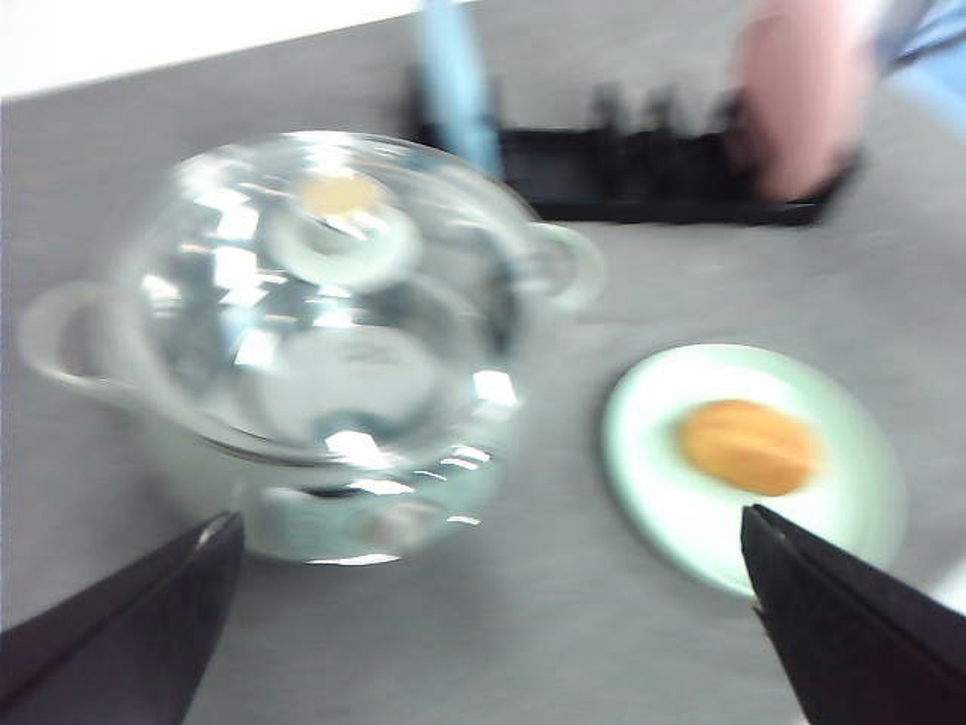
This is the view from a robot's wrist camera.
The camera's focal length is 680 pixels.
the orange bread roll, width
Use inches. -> 2.4
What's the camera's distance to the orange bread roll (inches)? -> 18.4
